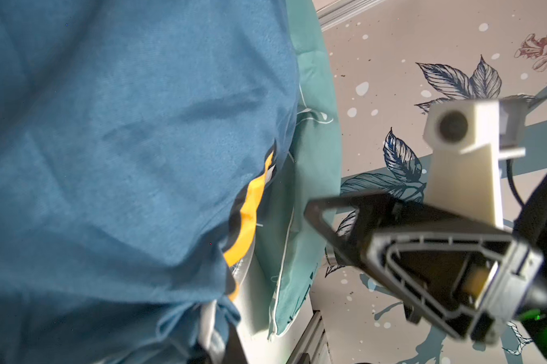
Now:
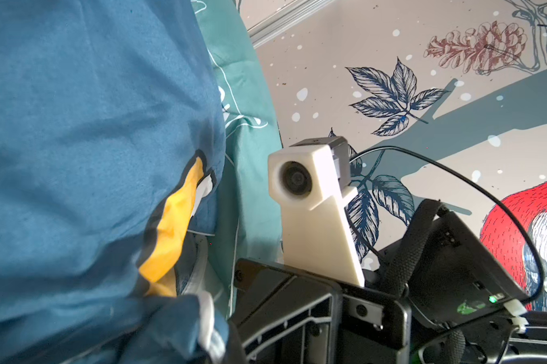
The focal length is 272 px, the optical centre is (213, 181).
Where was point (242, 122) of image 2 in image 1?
[308, 116]
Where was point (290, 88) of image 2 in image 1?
[349, 81]
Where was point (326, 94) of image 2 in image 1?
[389, 91]
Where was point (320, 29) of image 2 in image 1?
[392, 19]
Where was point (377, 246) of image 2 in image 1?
hidden
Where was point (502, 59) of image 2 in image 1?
out of view
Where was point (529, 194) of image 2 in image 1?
out of view
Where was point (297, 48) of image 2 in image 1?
[362, 38]
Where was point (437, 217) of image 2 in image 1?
moved
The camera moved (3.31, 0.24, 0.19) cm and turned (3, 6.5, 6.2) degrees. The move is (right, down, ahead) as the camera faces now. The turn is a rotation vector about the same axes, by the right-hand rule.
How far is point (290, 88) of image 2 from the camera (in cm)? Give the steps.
In image 1: (349, 81)
Lens distortion: small, but non-square pixels can throw off triangulation
Estimated depth ≈ 78.0 cm
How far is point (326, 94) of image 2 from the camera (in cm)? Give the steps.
In image 1: (389, 91)
Lens distortion: small, but non-square pixels can throw off triangulation
Estimated depth ≈ 73.4 cm
